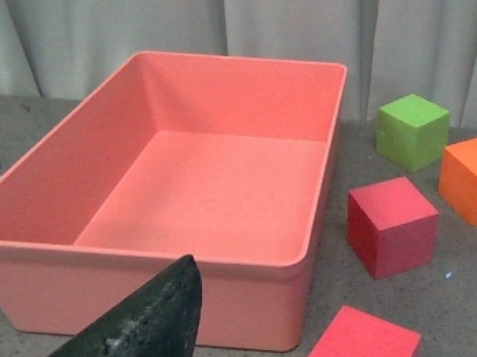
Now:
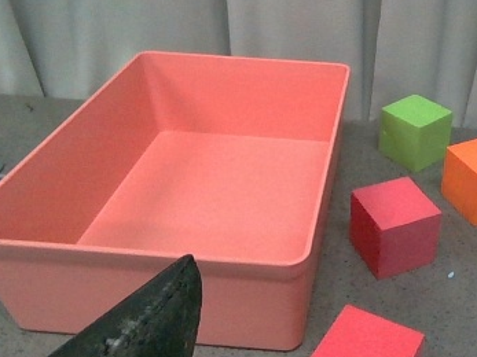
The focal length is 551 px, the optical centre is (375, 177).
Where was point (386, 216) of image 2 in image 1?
[384, 216]
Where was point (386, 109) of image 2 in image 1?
[384, 109]
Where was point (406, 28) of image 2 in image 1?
[403, 27]
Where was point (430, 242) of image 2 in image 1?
[428, 242]
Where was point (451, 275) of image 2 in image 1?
[449, 275]
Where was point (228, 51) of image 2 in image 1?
[226, 51]
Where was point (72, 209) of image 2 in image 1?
[68, 210]
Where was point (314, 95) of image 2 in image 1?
[311, 95]
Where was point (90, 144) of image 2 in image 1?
[86, 145]
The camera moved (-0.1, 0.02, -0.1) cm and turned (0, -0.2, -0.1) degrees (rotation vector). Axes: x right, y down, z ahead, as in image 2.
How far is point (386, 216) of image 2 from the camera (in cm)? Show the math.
In image 1: (384, 216)
Lens distortion: small
Corrected for the turn = (384, 216) rotated by (0, 0.2, 0.1) degrees = (386, 216)
Disparity in x = 386 - 386 = 0 px, too small to triangulate
Depth by eye ≈ 47.3 cm
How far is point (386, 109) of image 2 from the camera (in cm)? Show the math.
In image 1: (384, 109)
Lens distortion: small
Corrected for the turn = (384, 109) rotated by (0, 0.2, 0.1) degrees = (386, 109)
Disparity in x = 386 - 386 = 0 px, too small to triangulate
Depth by eye ≈ 64.5 cm
